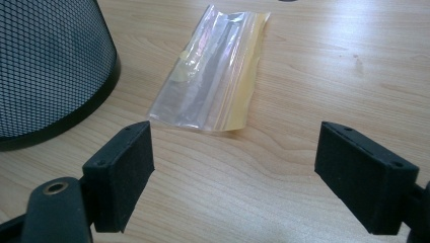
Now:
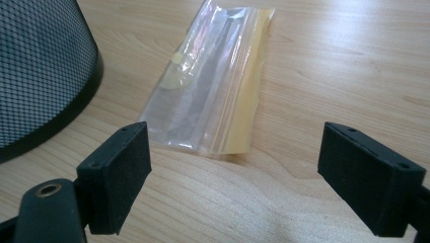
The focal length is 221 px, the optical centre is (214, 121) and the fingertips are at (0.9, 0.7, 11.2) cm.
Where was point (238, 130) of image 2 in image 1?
[237, 112]
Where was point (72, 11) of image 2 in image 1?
[95, 19]
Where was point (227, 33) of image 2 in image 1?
[228, 35]
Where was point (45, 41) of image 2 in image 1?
[70, 44]
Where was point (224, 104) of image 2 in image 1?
[225, 93]
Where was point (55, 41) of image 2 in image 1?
[79, 44]
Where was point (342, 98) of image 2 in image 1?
[326, 86]
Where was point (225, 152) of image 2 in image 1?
[225, 129]
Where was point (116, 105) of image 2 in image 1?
[132, 96]
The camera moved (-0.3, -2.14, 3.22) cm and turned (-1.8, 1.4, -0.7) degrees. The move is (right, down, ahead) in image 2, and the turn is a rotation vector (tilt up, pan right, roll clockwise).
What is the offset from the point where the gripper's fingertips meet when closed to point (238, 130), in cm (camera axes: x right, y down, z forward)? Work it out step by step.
Match in image 1: (237, 112)
Lens distortion: small
Corrected for the turn = (237, 112) rotated by (1.8, -1.4, 0.7) degrees = (232, 105)
Parallax in y = 105 - 130 = -25 px
Pixels from centre = 105 - 121 = -16 px
Depth = (focal length × move down - pixels from centre × move ahead) / parallax = (221 × (-2.14) - (-16) × 3.22) / (-25) = (-472.94 - (-51.52)) / (-25) = -421.42 / (-25) = 16.9 cm
Right of the camera = (x - centre x) × depth / focal length = (238 - 214) × 16.9 / 221 = 1.8 cm
Down from the camera = (y - centre y) × depth / focal length = (130 - 121) × 16.9 / 221 = 0.7 cm
From the fingertips = (right, down, depth) - fingertips = (1.8, 0.7, 16.9) - (0.9, 0.7, 11.2) = (0.9, 0.0, 5.7) cm
Would the fingertips close on that exact spot? no
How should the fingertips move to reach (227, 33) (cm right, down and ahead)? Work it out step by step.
Match in image 1: (228, 35)
Lens distortion: small
Corrected for the turn = (228, 35) rotated by (1.8, -1.4, 0.7) degrees = (224, 27)
Parallax in y = 27 - 33 = -6 px, too small to triangulate
Depth ≈ 26.3 cm
Right of the camera = (x - centre x) × depth / focal length = (227 - 214) × 26.3 / 221 = 1.5 cm
Down from the camera = (y - centre y) × depth / focal length = (33 - 121) × 26.3 / 221 = -10.5 cm
From the fingertips = (right, down, depth) - fingertips = (1.5, -10.5, 26.3) - (0.9, 0.7, 11.2) = (0.6, -11.2, 15.1) cm
Would the fingertips close on that exact spot? no
